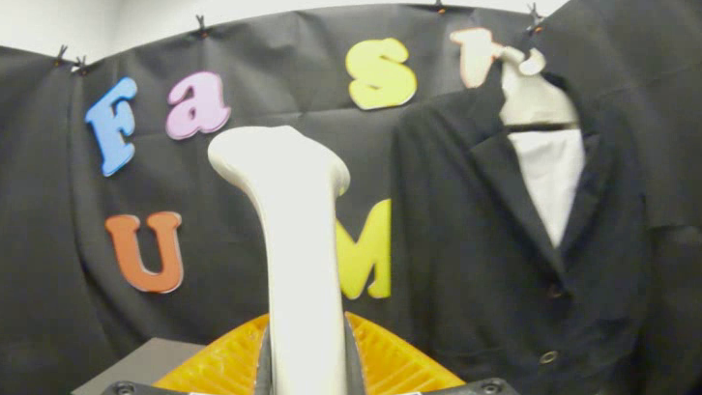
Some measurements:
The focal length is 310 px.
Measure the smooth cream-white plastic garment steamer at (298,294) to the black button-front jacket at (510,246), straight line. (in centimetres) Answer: Looks like 30.9 cm.
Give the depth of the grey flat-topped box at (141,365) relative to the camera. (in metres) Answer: Depth: 0.421 m.
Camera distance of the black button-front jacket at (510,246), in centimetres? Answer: I'd say 33.6 cm.
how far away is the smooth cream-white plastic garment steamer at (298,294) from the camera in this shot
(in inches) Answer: Roughly 4.5 in.
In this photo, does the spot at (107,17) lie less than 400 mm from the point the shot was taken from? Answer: no
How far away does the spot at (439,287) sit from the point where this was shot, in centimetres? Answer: Estimated at 35.8 cm.
